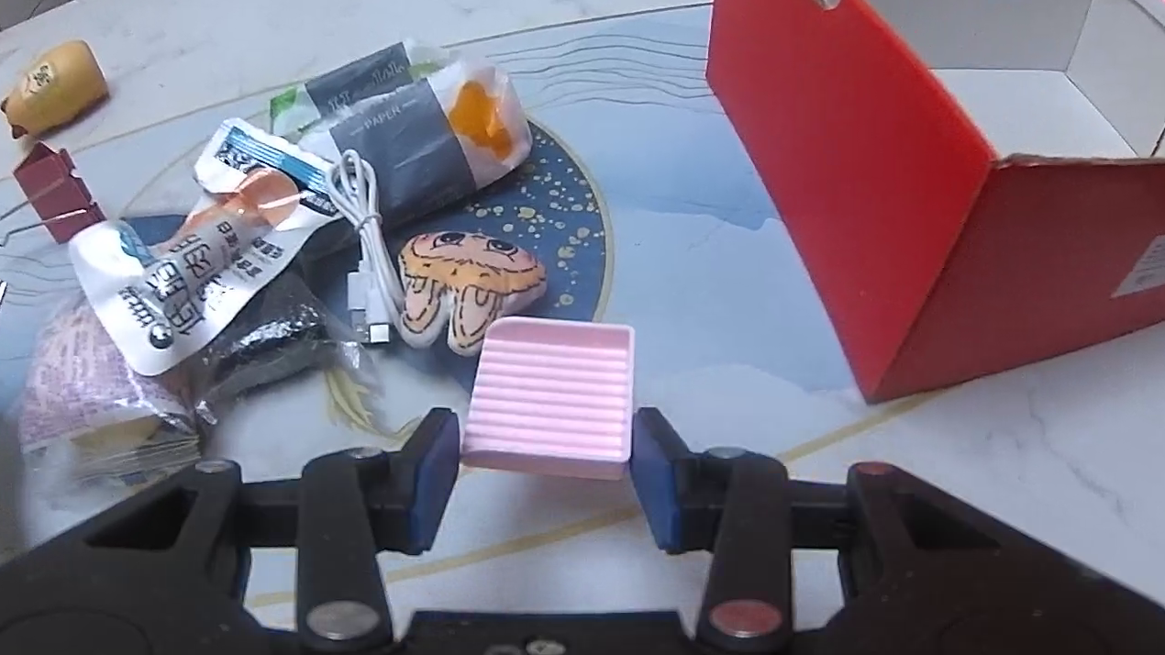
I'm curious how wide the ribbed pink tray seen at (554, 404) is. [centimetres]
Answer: 3.9cm
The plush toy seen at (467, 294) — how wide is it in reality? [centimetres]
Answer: 4.9cm
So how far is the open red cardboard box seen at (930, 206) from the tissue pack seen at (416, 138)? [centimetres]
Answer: 19.2cm
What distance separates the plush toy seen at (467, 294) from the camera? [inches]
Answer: 8.8in
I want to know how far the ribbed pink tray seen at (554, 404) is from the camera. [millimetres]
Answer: 161mm
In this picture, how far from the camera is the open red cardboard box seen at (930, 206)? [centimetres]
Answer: 16.8cm
